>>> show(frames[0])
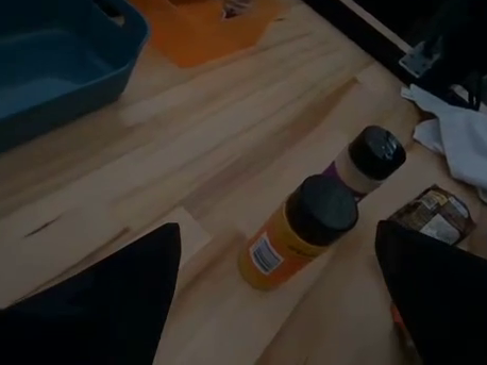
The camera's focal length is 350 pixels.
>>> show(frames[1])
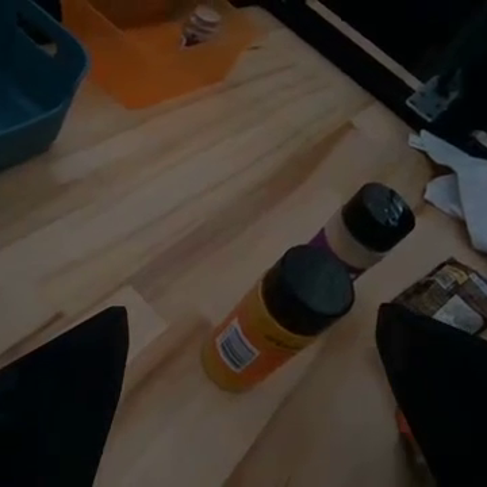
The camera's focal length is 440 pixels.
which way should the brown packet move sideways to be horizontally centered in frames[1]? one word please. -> left
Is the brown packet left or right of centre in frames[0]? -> right
